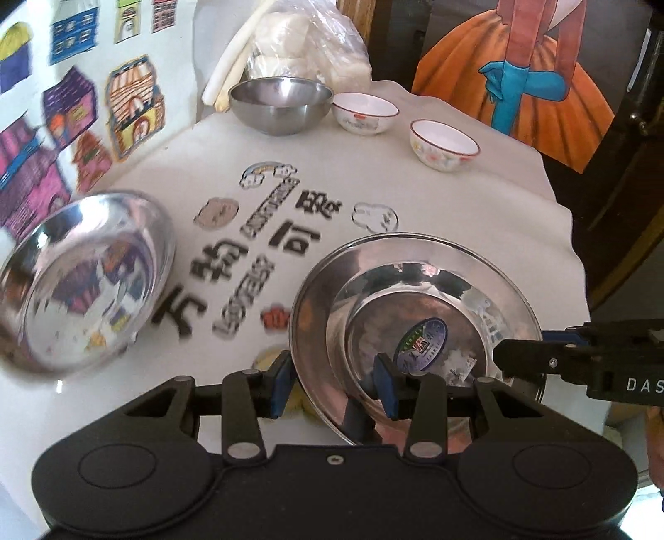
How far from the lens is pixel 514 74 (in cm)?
57.3

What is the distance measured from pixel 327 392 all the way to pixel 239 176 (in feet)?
0.74

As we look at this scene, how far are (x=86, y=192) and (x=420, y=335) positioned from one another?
0.31m

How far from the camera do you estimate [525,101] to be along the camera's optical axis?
0.62 meters

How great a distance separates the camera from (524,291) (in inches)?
9.18

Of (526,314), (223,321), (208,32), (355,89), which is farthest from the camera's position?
(355,89)

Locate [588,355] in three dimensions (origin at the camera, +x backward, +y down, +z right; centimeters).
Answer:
(-12.1, 4.1, 13.6)

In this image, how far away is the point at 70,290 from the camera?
0.16m

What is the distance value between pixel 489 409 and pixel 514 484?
28 millimetres

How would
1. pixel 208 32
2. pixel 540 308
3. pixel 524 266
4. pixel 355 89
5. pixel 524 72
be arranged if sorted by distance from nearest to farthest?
1. pixel 540 308
2. pixel 524 266
3. pixel 208 32
4. pixel 355 89
5. pixel 524 72

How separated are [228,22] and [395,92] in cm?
32.7

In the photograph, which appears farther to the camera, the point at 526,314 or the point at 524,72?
the point at 524,72

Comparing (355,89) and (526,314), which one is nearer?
(526,314)

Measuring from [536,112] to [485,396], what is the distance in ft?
2.94

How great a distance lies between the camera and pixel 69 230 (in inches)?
7.11

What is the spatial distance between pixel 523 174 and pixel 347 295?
387 mm

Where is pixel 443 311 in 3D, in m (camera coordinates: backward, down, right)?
(-0.172, 0.018, 0.063)

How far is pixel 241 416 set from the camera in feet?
0.23

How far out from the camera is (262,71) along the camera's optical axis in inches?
14.02

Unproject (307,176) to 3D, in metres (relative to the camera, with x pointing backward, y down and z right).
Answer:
(-0.290, -0.099, -0.025)

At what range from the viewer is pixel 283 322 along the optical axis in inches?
7.44

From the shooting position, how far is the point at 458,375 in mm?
154
